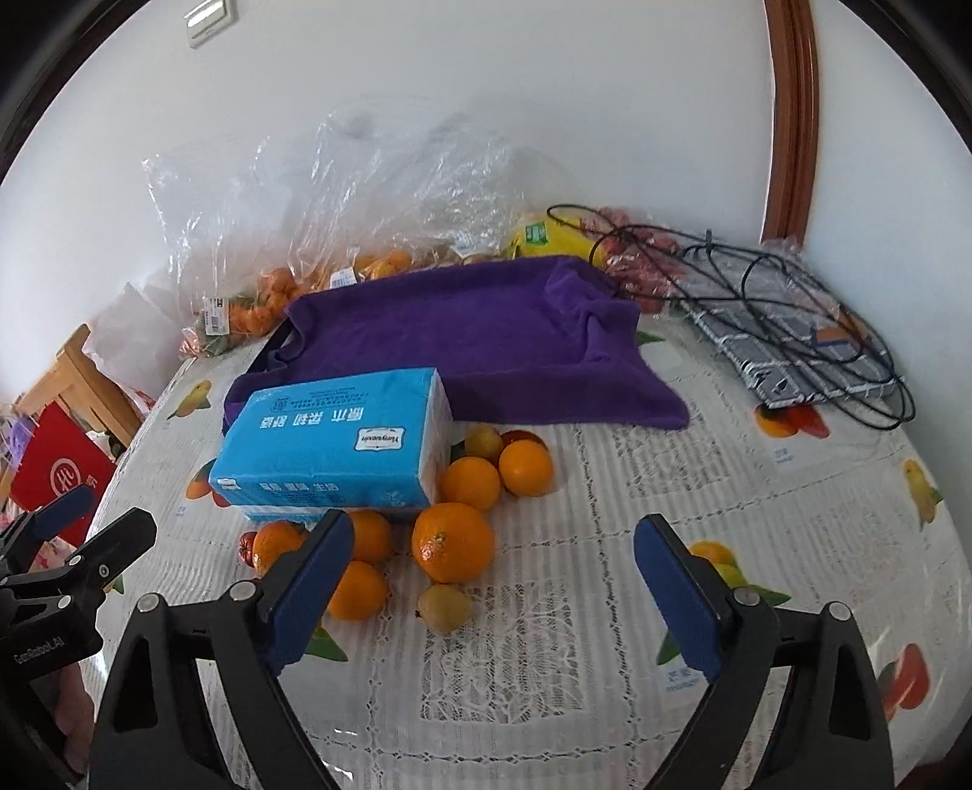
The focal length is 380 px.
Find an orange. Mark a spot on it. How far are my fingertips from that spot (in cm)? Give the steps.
Where the fingertips would meet: pixel (494, 515), depth ≈ 12.9 cm
Orange: pixel (454, 544), depth ≈ 17.5 cm
Forward = object depth − fingertip depth = 17.5 − 12.9 = 4.6 cm
Right of the fingertips ≈ -1.9 cm
Down from the fingertips ≈ 2.8 cm
Distance = √(forward² + right² + down²) = √(4.6² + (-1.9)² + 2.8²) = 5.7 cm
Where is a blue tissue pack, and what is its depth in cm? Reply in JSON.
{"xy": [366, 440], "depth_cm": 19.5}
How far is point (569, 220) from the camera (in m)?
0.436
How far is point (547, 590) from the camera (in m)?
0.184
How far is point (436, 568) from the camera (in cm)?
17.4
